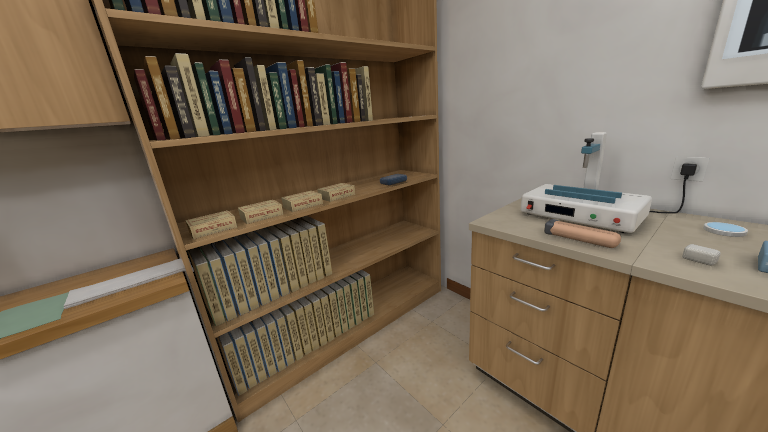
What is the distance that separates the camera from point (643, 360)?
2.671ft

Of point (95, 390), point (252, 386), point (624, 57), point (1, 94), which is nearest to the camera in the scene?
point (1, 94)

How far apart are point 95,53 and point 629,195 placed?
174.5 cm

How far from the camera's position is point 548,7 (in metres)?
1.202

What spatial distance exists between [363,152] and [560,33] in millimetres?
1111

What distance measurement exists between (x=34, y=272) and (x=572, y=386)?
192.3cm

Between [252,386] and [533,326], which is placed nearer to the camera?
[533,326]

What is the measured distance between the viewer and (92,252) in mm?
1109

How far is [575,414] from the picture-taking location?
1.021 metres

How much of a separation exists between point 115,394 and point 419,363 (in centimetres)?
120.5

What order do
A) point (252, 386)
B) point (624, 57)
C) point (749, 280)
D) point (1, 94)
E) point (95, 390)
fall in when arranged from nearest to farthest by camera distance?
point (749, 280) < point (1, 94) < point (95, 390) < point (624, 57) < point (252, 386)

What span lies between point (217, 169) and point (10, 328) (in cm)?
78.3

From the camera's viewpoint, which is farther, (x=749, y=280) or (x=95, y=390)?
(x=95, y=390)

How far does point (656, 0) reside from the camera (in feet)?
3.183

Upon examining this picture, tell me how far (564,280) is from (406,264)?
56.33 inches

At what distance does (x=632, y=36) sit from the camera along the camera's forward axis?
103.6cm

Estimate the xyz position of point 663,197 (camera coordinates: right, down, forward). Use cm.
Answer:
(104.9, -6.9, 108.8)

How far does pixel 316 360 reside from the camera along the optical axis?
148.5cm

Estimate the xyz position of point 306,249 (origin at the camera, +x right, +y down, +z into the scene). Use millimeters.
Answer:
(-365, 158, 1367)

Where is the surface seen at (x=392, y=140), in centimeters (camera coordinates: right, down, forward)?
(5.7, -50.5, 194.0)

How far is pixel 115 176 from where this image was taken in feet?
3.631

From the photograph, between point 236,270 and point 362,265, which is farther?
point 362,265

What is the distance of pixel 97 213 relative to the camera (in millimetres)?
1096
